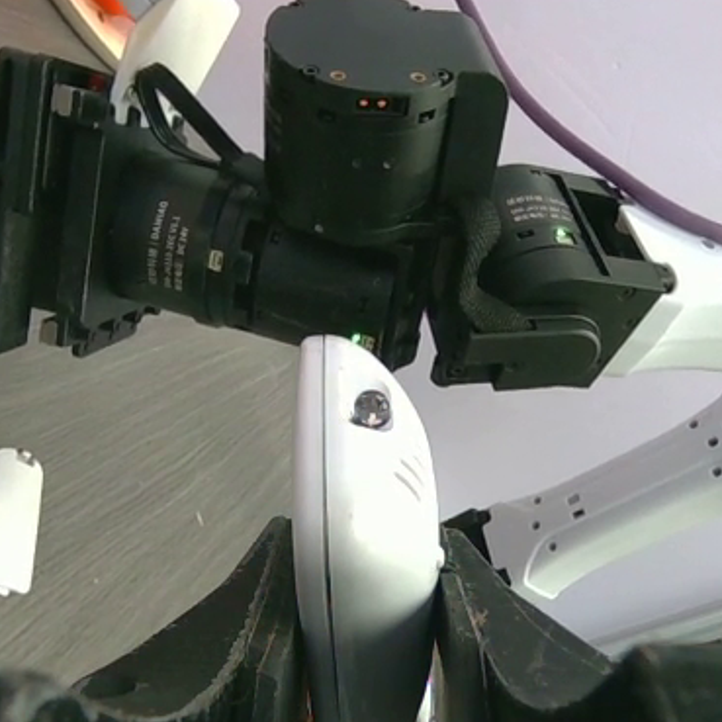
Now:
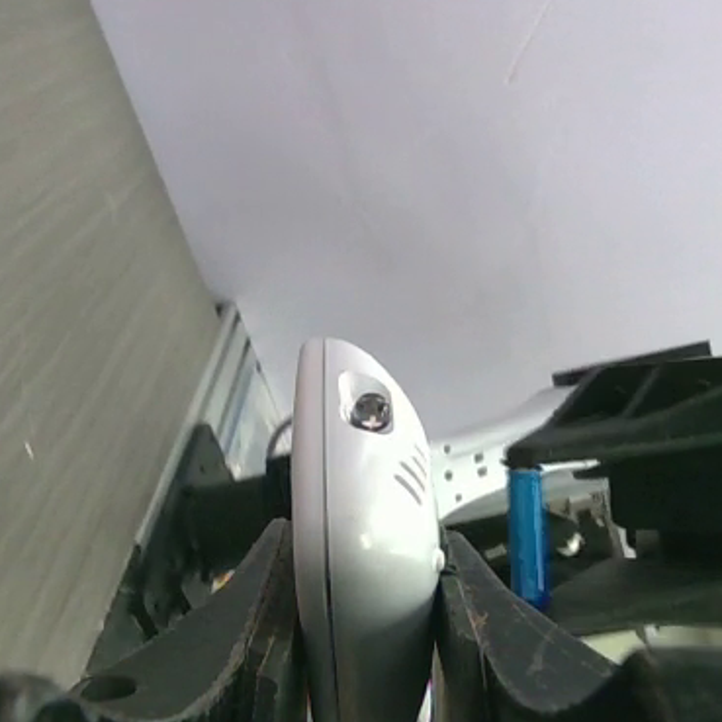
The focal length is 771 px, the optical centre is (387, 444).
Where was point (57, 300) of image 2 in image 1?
[227, 422]
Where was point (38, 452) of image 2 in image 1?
[207, 523]
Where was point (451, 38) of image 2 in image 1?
hidden
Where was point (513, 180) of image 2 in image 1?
hidden
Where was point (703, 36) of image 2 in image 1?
out of view
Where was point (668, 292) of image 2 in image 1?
out of view
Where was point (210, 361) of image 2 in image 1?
hidden
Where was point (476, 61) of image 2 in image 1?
hidden
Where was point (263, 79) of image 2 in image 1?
hidden
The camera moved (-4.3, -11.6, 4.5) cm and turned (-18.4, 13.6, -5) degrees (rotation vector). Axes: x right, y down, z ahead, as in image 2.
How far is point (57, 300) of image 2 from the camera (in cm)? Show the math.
Same point in image 1: (227, 422)
Lens distortion: small
Corrected for the turn = (227, 422) rotated by (18.4, -13.6, 5) degrees = (16, 123)
Disparity in y = 123 - 300 = -177 px
Pixels from centre = 123 - 444 = -321 px
Depth = (focal length · move down - pixels from centre · move ahead) / disparity = (771 · (-11.6) - (-321) · 4.5) / (-177) = (-8943.6 - (-1444.5)) / (-177) = -7499.1 / (-177) = 42.4 cm
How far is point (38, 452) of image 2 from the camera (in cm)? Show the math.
Same point in image 1: (207, 523)
Lens distortion: small
Corrected for the turn = (207, 523) rotated by (18.4, -13.6, 5) degrees = (-5, 240)
Disparity in y = 240 - 452 = -212 px
Pixels from centre = 240 - 444 = -204 px
Depth = (focal length · move down - pixels from centre · move ahead) / disparity = (771 · (-11.6) - (-204) · 4.5) / (-212) = (-8943.6 - (-918)) / (-212) = -8025.6 / (-212) = 37.9 cm
